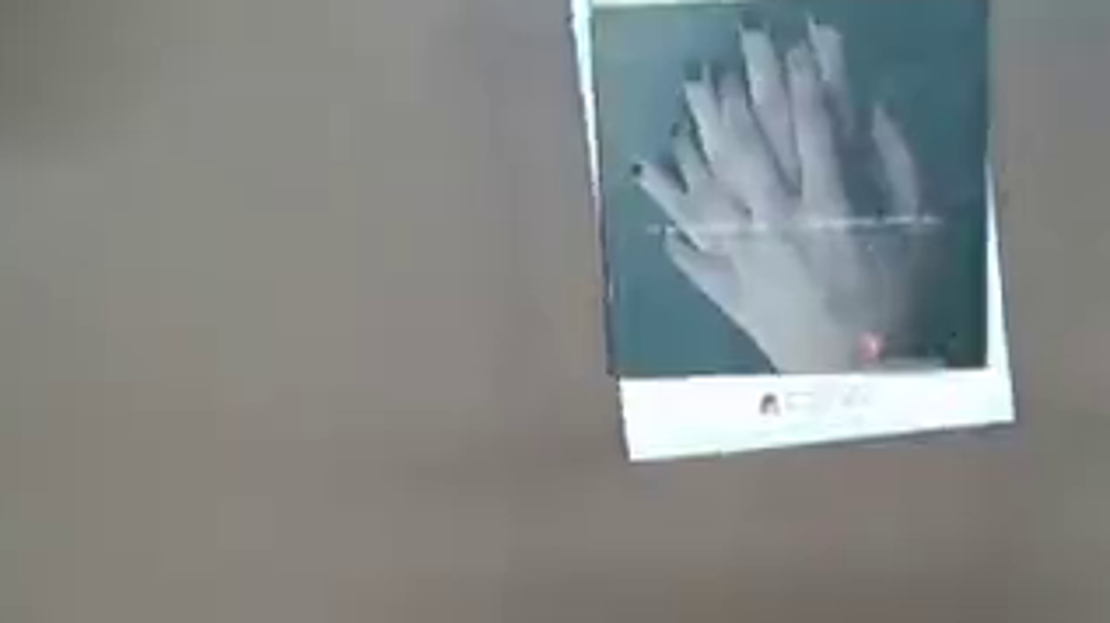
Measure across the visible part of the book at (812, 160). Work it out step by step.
Real size ~ 16.6 cm
Opposite edges: (594, 173), (986, 150)
Apparent size = sqrt((986 - 594)**2 + (173 - 150)**2) = 393 px
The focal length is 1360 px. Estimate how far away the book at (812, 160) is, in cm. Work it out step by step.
Distance = focal length * real size / apparent size = 1360 * 16.6 / 393 = 57.4 cm
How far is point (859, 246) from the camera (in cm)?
57.9
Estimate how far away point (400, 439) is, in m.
0.66
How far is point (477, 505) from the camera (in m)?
0.67
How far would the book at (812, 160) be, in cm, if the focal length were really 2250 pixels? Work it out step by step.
Distance = focal length * real size / apparent size = 2250 * 16.6 / 393 = 95.0 cm
